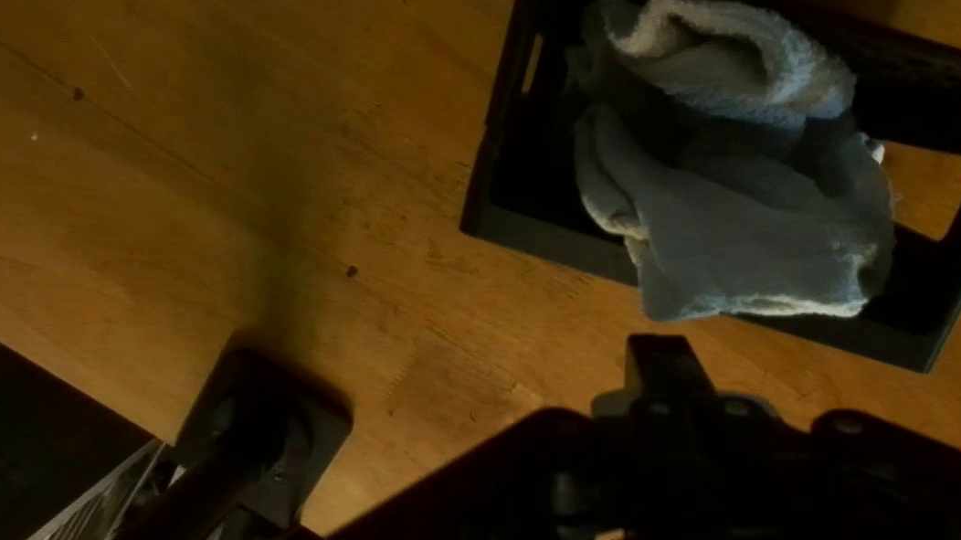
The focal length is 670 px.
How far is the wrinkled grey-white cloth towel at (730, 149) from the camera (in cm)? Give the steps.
True size ≈ 7.5 cm
Opposite edges: (720, 1), (742, 312)
Size in pixels = √((742 - 720)² + (312 - 1)²) = 312 px
Depth = focal length × true size / size in pixels = 670 × 7.5 / 312 = 16.1 cm
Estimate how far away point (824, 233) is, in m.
0.174
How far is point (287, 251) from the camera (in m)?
0.335
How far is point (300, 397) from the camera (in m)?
0.350
